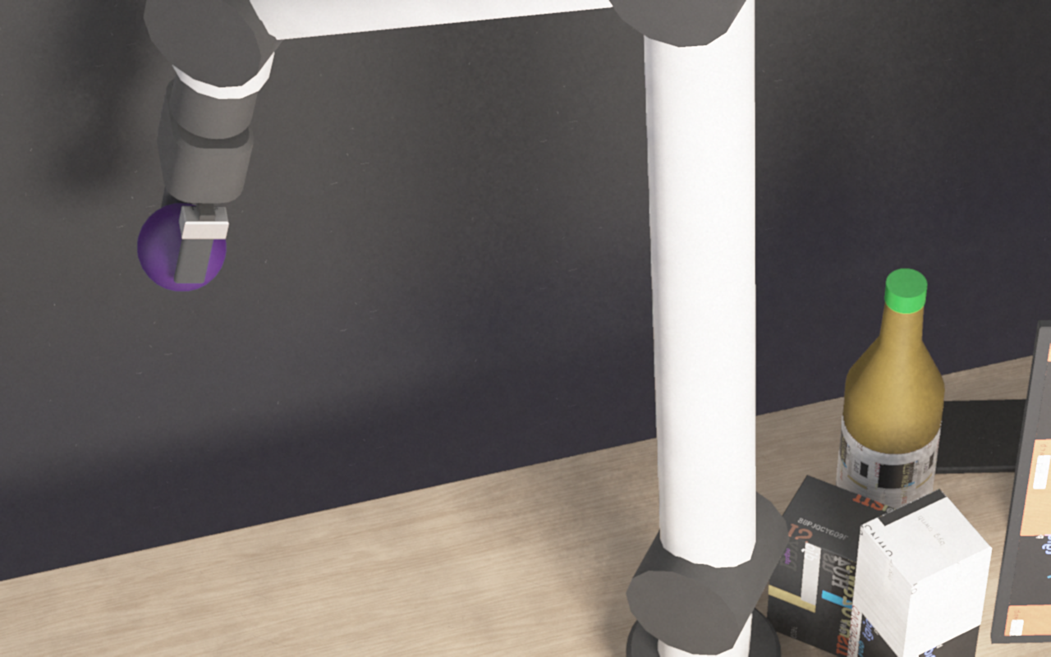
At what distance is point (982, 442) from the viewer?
286.9 cm

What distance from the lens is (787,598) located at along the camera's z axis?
8.893 feet

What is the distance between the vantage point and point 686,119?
88.31 inches

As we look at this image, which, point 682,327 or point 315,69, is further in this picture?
point 315,69

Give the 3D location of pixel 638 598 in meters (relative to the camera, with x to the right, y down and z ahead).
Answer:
(0.084, 0.201, 2.599)

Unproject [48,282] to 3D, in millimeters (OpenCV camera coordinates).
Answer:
(-382, -37, 2796)

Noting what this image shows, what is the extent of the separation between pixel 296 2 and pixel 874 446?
613 mm

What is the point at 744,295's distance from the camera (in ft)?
7.80

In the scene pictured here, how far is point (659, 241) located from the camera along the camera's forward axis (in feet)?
7.69

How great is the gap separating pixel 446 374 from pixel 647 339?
0.597 feet

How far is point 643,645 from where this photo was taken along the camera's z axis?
106.14 inches

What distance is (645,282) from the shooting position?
9.826ft

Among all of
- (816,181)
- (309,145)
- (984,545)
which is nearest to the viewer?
(984,545)

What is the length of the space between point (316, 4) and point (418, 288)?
0.61 m

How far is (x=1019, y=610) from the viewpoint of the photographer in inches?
101.48

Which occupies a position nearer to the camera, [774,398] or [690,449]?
[690,449]

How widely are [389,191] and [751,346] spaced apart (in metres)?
0.50
